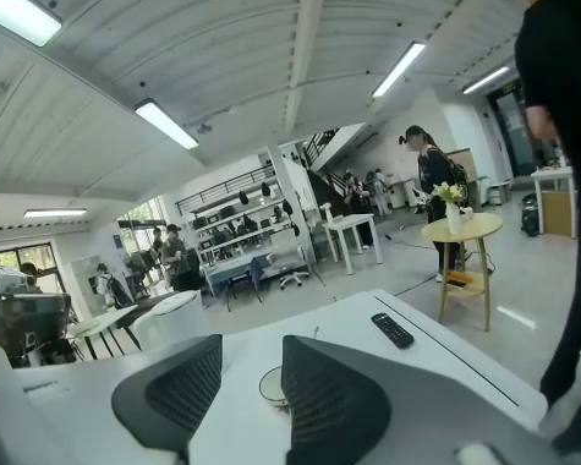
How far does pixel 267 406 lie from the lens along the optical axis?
0.963 ft

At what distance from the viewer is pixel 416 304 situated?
1591mm

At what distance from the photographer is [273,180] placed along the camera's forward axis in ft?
11.637

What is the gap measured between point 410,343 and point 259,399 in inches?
14.19

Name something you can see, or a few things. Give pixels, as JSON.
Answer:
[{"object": "cup", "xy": [277, 386]}]

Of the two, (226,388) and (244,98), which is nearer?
(226,388)

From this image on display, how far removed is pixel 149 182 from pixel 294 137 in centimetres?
331.2

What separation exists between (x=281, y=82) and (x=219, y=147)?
1.800 meters

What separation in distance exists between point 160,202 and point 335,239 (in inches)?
174.23

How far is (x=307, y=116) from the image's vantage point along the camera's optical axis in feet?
11.485

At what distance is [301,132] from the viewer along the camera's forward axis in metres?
3.803

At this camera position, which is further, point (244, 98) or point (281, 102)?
point (281, 102)

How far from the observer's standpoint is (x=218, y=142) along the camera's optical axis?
3.203m

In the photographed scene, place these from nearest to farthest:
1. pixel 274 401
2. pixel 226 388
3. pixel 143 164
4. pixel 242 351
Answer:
pixel 274 401 < pixel 226 388 < pixel 242 351 < pixel 143 164

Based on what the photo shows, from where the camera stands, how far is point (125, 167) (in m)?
2.337

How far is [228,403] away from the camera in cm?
30.9

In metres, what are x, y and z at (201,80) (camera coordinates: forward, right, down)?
(1.614, -0.905, -1.734)

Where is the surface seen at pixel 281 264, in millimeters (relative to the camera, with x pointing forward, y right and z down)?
(2959, -132, 521)
